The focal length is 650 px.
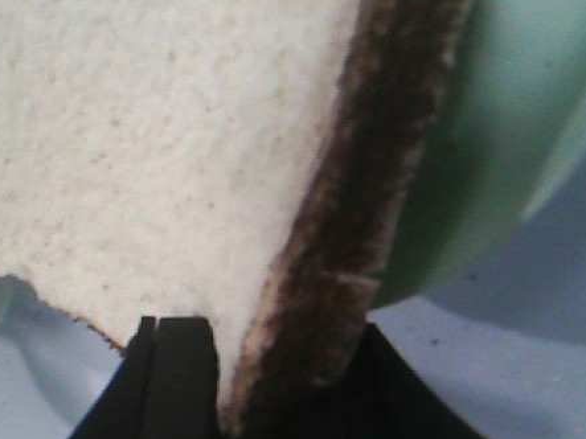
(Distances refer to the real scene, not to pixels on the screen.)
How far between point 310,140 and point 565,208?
4.9cm

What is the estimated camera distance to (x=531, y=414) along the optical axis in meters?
0.139

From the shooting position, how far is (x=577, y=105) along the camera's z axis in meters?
0.105

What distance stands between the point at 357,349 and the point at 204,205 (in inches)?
1.55

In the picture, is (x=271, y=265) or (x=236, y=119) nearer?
(x=271, y=265)

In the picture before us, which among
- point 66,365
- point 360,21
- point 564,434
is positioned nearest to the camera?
point 360,21

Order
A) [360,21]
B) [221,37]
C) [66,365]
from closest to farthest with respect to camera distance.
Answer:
[360,21]
[221,37]
[66,365]

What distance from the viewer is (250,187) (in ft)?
0.361

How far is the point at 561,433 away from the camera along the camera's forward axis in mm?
137

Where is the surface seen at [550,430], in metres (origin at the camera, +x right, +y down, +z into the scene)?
(0.053, 0.043, 0.138)

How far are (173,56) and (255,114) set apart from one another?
0.023 m

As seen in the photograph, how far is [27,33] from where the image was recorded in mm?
139

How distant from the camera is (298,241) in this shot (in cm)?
8.5

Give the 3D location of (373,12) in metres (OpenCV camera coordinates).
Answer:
(0.010, -0.025, 0.079)

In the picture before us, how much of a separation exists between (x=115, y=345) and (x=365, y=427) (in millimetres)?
81

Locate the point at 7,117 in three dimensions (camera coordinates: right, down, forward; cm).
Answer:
(-6.7, -2.4, 15.0)

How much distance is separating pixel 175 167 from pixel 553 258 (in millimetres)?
72

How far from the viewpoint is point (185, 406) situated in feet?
0.288

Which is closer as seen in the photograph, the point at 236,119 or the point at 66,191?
the point at 236,119

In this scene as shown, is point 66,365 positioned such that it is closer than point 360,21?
No

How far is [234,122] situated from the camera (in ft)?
0.360

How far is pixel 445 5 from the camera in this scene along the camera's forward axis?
82mm

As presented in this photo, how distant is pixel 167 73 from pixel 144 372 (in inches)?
2.19
